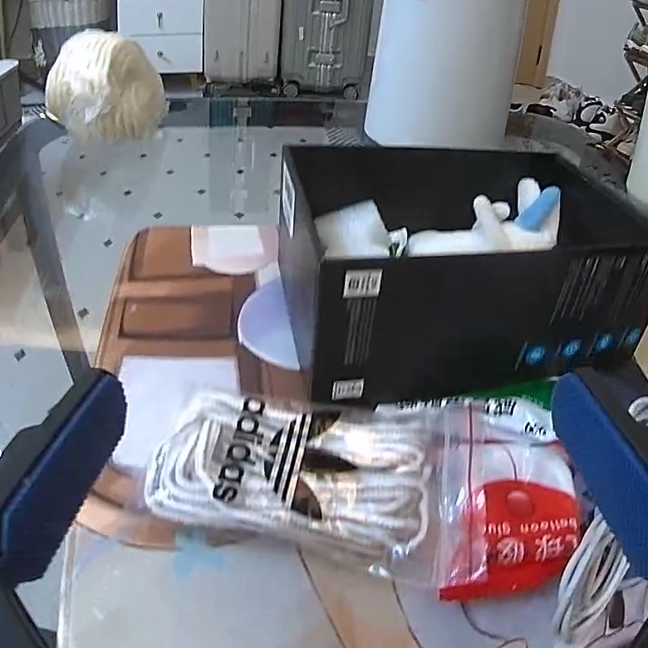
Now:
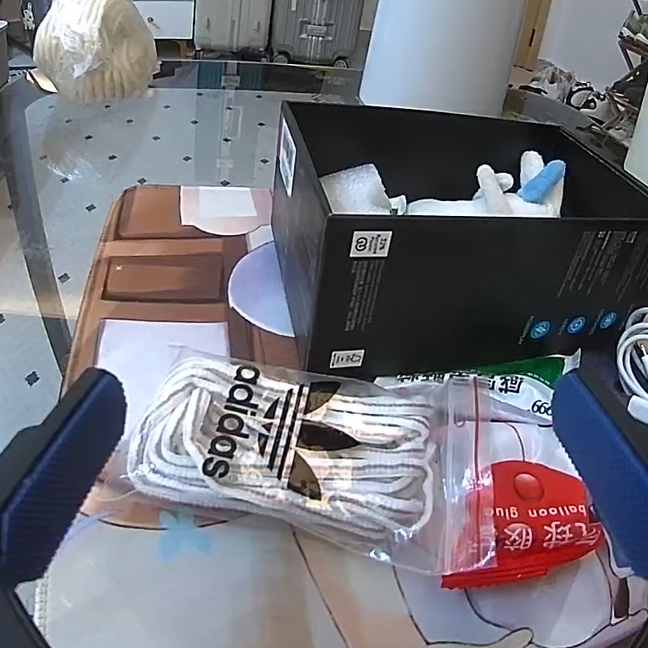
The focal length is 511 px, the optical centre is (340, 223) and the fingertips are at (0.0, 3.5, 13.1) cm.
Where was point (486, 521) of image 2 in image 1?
[479, 537]
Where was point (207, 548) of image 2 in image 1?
[219, 567]
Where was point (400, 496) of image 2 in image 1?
[397, 515]
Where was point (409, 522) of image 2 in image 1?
[406, 539]
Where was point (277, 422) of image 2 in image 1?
[282, 450]
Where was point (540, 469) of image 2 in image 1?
[531, 487]
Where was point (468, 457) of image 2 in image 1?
[463, 477]
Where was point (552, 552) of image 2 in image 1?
[544, 564]
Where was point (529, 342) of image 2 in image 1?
[525, 367]
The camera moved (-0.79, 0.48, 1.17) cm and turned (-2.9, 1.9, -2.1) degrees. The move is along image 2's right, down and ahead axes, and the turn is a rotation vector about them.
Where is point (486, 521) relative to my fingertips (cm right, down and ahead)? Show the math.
Same point in image 1: (479, 537)
Lens distortion: large, but it has little effect on this depth
Corrected for the turn = (479, 537) rotated by (2.9, -1.9, 2.1) degrees = (447, 504)
Disparity in x = 447 - 486 = -39 px
Pixels from centre = 447 - 340 = 107 px
Depth = (focal length × move right - pixels from centre × move ahead) / disparity = (511 × (-0.79) - 107 × 1.17) / (-39) = (-403.69 - 125.19) / (-39) = -528.88 / (-39) = 13.6 cm
Right of the camera ≈ 4.6 cm
Down from the camera ≈ 9.4 cm
From the fingertips = (right, down, depth) - fingertips = (4.6, 9.4, 13.6) - (0.0, 3.5, 13.1) = (4.6, 5.9, 0.5) cm
Between the fingers? no
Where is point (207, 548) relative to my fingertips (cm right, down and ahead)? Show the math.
Same point in image 1: (219, 567)
Lens distortion: too large to triangulate
Depth by eye ≈ 12.8 cm
Right of the camera ≈ -4.0 cm
Down from the camera ≈ 9.8 cm
From the fingertips = (right, down, depth) - fingertips = (-4.0, 9.8, 12.8) - (0.0, 3.5, 13.1) = (-4.0, 6.3, -0.3) cm
Between the fingers? no
